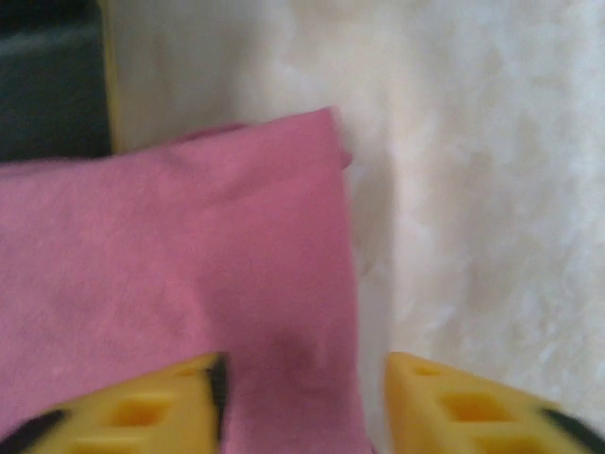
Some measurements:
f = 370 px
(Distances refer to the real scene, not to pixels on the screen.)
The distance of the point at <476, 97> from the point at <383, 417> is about 0.16 m.
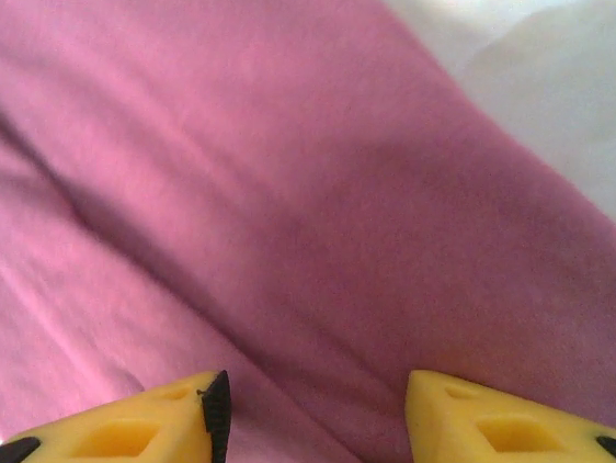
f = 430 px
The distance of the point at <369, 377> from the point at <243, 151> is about 0.06 m.
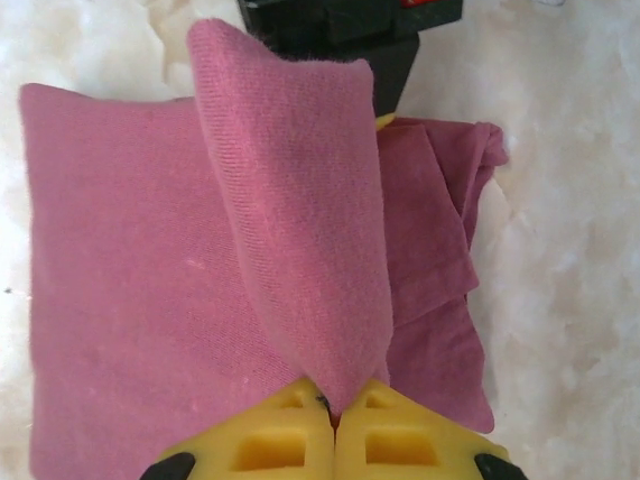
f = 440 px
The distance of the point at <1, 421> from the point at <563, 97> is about 0.35 m.
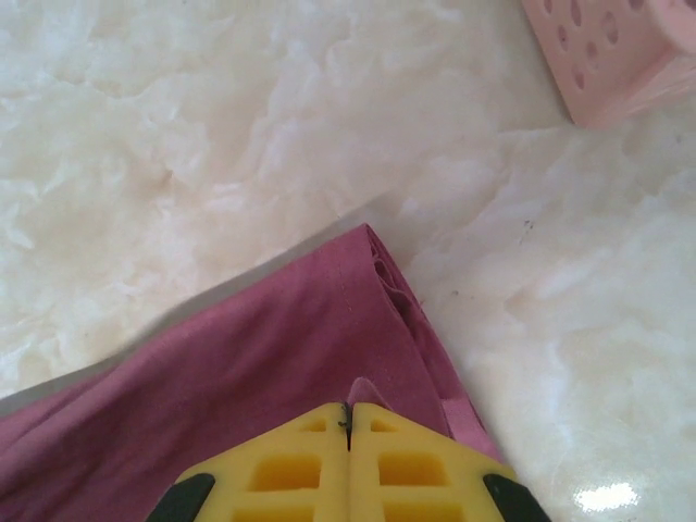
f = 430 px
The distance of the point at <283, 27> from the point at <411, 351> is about 0.15 m.
